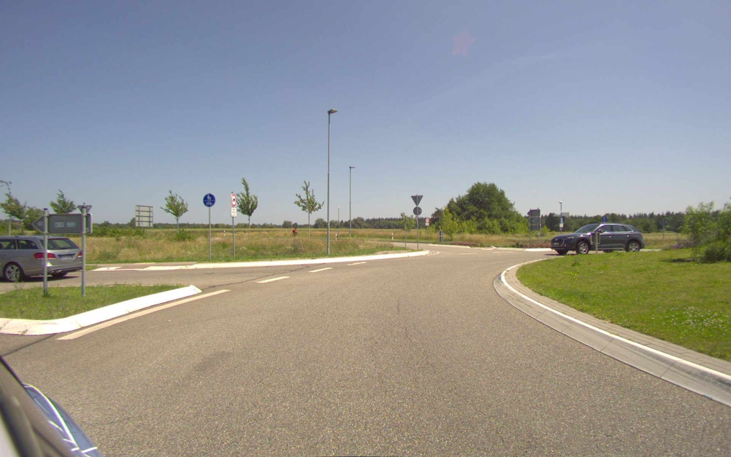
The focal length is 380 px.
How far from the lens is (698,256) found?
31.3 ft

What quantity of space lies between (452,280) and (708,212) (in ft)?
21.5

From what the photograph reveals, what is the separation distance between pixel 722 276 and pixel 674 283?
91cm

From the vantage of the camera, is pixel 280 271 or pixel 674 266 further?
pixel 280 271

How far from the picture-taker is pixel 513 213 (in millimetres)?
73030

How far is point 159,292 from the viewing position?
27.0 ft

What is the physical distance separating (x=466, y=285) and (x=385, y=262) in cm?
765

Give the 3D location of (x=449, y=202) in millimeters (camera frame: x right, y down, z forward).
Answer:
(18186, -4896, 76942)

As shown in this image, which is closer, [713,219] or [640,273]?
[640,273]

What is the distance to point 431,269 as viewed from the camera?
44.8 feet

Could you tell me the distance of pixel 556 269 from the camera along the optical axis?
1060 cm

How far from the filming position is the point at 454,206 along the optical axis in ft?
247

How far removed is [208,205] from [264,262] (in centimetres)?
355

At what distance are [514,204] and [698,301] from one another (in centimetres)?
7318

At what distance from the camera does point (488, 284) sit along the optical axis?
9.65m

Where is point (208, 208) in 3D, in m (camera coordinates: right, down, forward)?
(-6.82, -0.83, 17.10)

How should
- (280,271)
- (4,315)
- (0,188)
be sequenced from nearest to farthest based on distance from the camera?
(4,315) → (280,271) → (0,188)

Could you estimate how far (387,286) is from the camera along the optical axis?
383 inches

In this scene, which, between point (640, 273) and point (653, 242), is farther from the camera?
point (653, 242)

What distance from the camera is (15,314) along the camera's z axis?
20.5 ft

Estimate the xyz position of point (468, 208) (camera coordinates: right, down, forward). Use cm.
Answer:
(2100, -360, 7308)

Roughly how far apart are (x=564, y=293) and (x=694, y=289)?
6.73ft

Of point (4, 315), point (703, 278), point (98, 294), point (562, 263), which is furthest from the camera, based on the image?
point (562, 263)
